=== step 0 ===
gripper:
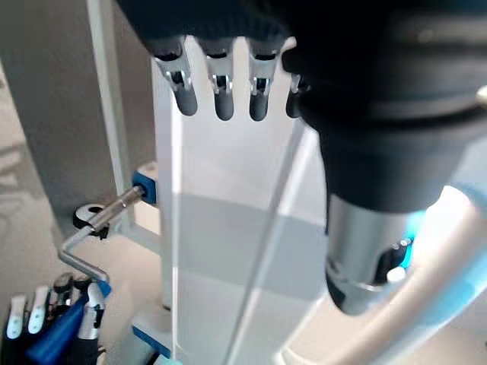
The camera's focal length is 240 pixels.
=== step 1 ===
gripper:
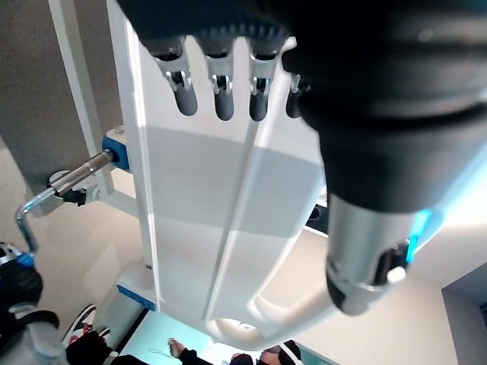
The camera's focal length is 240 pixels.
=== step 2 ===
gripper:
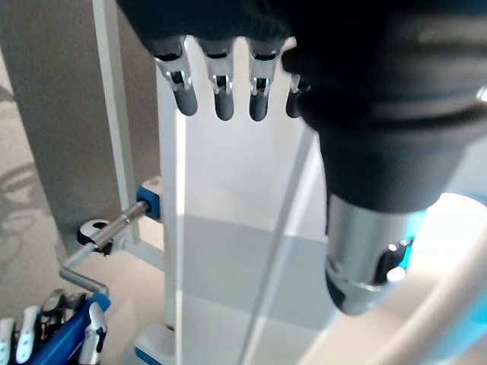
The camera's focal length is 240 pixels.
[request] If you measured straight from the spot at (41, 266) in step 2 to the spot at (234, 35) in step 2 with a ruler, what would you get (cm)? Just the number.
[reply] 76.1
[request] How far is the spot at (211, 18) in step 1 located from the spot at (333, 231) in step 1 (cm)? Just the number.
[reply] 7.1
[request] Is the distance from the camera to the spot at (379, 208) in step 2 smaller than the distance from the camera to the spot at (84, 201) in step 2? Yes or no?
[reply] Yes
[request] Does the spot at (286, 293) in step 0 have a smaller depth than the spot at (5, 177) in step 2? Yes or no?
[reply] Yes
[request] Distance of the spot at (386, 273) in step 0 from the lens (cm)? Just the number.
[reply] 7.4
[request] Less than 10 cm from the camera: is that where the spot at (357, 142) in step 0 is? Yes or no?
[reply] Yes
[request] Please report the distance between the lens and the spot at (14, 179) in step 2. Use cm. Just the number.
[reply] 49.1
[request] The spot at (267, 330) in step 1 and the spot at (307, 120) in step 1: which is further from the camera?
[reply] spot at (267, 330) in step 1
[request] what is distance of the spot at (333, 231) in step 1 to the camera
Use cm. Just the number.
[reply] 7.9
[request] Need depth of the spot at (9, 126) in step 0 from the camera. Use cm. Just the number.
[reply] 46.4
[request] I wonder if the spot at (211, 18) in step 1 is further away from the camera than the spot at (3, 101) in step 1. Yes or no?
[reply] No
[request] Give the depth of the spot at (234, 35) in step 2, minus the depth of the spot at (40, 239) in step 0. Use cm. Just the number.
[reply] -51.5
